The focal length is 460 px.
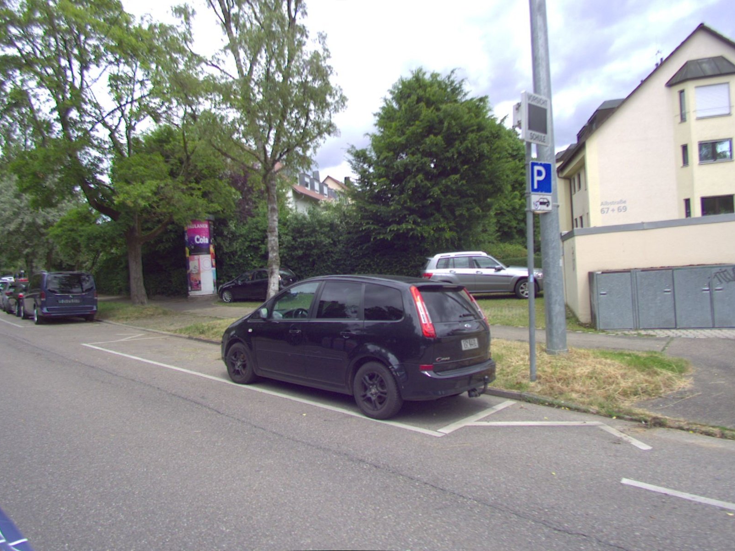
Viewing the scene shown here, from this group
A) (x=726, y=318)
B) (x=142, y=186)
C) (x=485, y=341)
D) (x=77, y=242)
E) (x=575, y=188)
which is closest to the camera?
(x=485, y=341)

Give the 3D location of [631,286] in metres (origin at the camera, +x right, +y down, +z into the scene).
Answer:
(5.48, 0.22, 9.84)

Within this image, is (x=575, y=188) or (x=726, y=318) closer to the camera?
(x=726, y=318)

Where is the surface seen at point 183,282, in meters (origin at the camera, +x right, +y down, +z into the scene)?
(-10.41, 0.35, 25.35)

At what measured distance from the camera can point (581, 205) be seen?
29290 millimetres

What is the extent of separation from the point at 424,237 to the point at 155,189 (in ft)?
43.5

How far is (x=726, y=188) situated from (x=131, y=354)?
2735 cm

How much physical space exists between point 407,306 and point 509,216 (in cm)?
4866

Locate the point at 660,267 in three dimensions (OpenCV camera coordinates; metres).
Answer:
(6.43, -0.19, 10.43)

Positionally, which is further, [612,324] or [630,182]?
[630,182]

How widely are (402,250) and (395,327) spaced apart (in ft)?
62.9

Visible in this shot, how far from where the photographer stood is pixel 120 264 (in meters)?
27.7

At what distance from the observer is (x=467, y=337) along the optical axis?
203 inches

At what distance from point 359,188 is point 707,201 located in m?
19.2

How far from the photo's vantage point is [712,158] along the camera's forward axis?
937 inches

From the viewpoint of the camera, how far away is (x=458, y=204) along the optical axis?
23.1 metres

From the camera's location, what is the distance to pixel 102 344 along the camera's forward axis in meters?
11.7

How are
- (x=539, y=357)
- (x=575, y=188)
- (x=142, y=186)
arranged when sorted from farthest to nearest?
(x=575, y=188) → (x=142, y=186) → (x=539, y=357)

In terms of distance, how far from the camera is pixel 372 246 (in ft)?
79.7

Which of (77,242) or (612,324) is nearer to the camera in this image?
(612,324)

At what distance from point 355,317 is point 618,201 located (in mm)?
24439

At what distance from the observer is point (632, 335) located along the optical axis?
31.0 feet

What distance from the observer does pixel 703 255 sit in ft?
33.5
